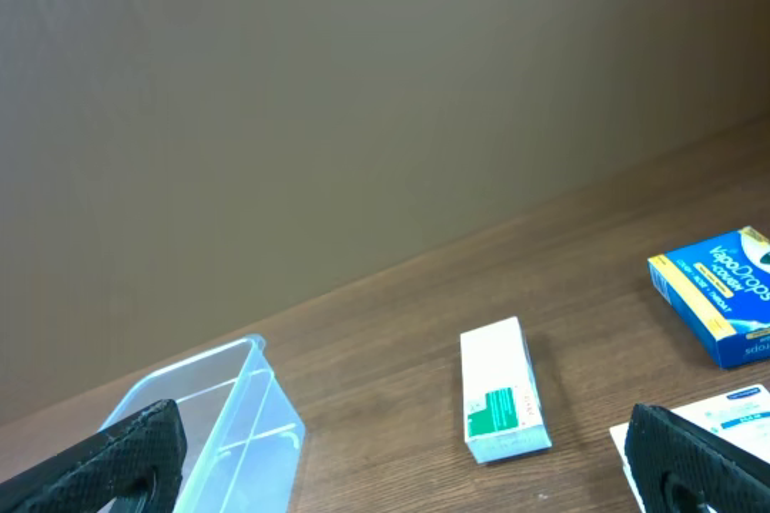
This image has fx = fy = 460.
Which would be closer to the fingertips, the blue box at (753, 291) or the white box at (757, 426)?
Answer:
the white box
Does the white-and-green box at (504, 391) lie closer than 200 millimeters to the tips of the claw? Write 1 for yes and 0 for no.
Answer:
0
